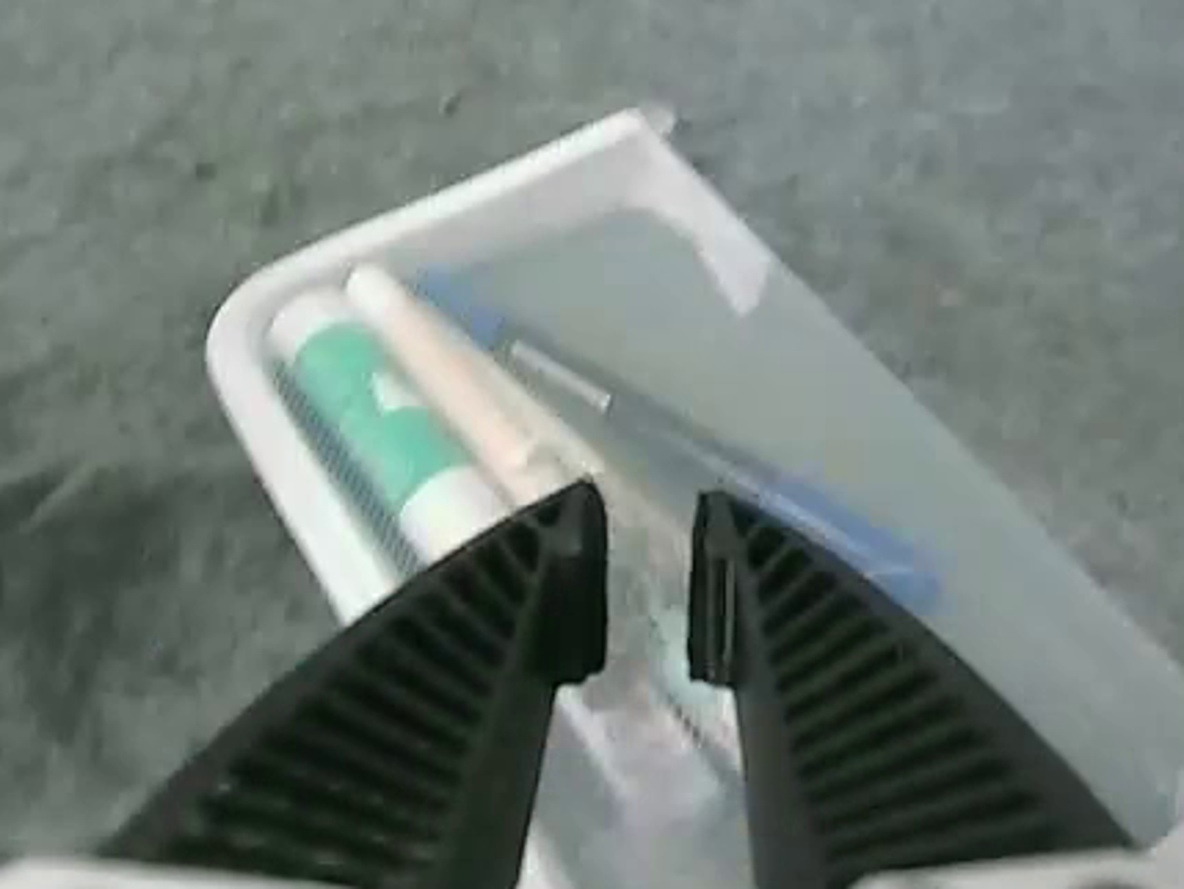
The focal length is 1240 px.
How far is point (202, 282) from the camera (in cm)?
30.8
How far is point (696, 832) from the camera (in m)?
0.223
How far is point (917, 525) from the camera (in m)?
0.273
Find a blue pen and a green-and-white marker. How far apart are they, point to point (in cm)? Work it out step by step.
Blue pen: pixel (887, 559), depth ≈ 26.7 cm
Green-and-white marker: pixel (445, 503), depth ≈ 23.8 cm
Difference across the image ≈ 9.0 cm
Depth difference = 26.7 - 23.8 = 2.9 cm
Straight-line distance = √(difference across the image² + depth difference²) = √(9.0² + 2.9²) = 9.5 cm
